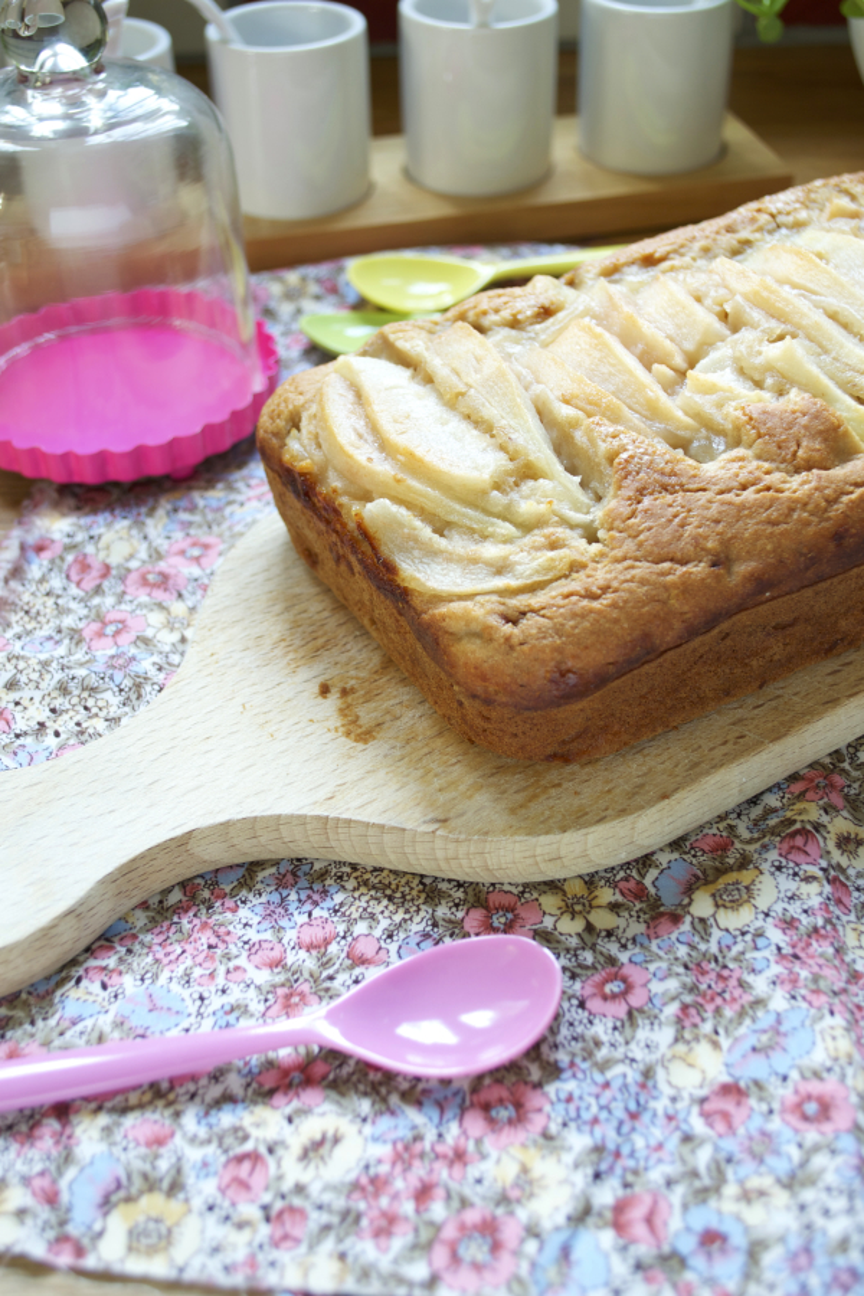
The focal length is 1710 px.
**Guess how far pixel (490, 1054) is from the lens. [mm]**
382 mm

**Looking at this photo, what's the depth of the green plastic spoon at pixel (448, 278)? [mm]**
645 mm

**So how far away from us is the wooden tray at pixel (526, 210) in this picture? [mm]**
686 mm

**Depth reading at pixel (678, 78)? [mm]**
665 mm

